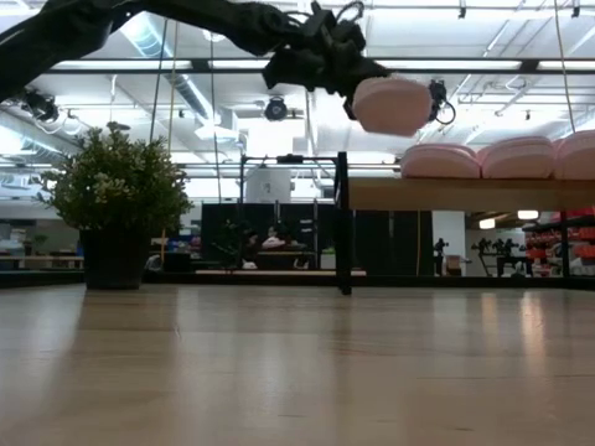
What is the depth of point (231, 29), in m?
0.61
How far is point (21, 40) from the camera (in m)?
0.45
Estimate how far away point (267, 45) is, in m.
0.64
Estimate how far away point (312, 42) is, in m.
0.53
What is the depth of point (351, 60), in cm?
58.9
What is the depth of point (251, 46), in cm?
64.4
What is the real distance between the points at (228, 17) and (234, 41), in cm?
4.8
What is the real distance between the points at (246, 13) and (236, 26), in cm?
2.5
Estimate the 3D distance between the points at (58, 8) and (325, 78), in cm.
34.0
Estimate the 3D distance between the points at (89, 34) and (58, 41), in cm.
3.5
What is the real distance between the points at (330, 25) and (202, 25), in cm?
19.0
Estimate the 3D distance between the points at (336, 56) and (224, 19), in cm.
17.1
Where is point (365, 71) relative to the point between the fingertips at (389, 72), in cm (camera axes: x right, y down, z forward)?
-3.4, -0.3, 0.3
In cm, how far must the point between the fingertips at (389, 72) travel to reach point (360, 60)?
4.8
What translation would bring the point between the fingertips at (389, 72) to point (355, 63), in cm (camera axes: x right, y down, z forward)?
-4.7, -1.9, 1.7
